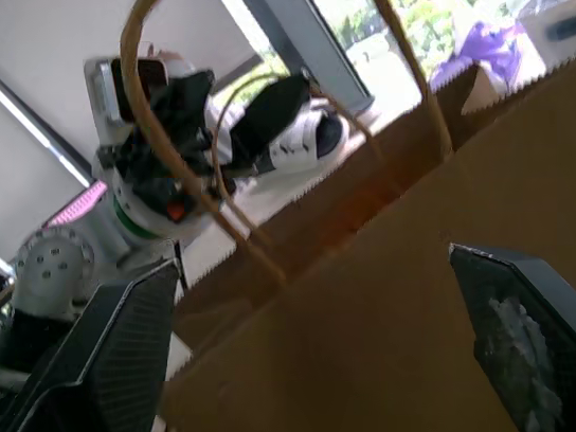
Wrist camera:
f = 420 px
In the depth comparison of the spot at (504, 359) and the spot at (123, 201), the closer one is the spot at (504, 359).
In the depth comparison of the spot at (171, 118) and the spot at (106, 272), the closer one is the spot at (171, 118).
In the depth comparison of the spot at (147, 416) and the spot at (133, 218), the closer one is the spot at (147, 416).
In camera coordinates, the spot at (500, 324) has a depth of 8.1 centimetres.
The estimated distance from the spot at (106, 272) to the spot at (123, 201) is 5.9 centimetres.
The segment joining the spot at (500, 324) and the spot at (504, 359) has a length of 0.6 centimetres.
